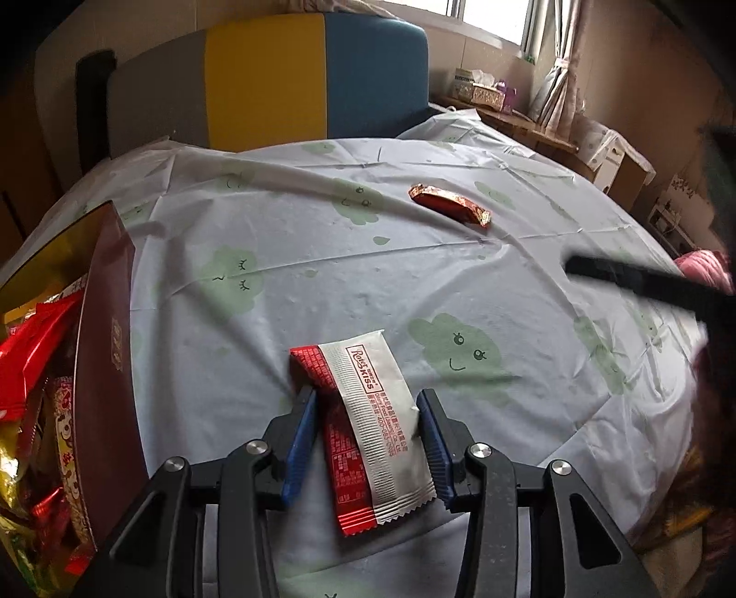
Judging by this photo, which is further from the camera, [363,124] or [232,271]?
[363,124]

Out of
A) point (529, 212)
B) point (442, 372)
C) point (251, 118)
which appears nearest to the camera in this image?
point (442, 372)

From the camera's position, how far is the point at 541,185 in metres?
0.362

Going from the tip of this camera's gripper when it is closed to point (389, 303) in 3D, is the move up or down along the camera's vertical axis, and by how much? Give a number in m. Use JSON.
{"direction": "up", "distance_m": 0.045}

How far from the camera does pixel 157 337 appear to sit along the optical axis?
0.136 metres

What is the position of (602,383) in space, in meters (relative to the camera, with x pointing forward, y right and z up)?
(0.140, 0.163, -0.043)

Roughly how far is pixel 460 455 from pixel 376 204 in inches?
8.63

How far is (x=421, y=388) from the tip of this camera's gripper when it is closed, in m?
0.027

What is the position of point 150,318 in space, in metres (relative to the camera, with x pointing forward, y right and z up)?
(0.144, -0.140, 0.002)

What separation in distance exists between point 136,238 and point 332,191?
7.71 inches

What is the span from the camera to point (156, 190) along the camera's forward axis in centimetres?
24.3

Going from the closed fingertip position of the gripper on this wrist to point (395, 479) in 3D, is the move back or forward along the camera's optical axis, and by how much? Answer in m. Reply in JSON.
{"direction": "back", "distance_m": 0.034}

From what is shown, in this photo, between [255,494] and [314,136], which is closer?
[255,494]

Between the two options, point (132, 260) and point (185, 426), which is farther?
point (132, 260)

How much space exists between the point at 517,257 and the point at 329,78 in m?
0.841

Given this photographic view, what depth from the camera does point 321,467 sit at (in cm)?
10.5

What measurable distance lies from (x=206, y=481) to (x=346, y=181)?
10.14 inches

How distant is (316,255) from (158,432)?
0.481 ft

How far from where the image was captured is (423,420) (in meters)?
0.103

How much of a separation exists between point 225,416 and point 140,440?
2.08 inches

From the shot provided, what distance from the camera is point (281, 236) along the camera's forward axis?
0.198 metres

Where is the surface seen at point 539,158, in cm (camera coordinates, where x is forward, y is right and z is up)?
(49.6, 41.2, 38.8)

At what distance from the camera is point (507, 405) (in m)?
0.130

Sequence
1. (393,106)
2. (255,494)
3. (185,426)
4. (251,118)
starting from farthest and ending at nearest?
1. (393,106)
2. (251,118)
3. (185,426)
4. (255,494)

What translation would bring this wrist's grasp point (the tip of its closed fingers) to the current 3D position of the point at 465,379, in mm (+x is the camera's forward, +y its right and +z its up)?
(8, 52, 5)

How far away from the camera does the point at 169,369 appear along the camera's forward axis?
124mm

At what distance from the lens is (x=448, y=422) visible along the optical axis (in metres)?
0.092
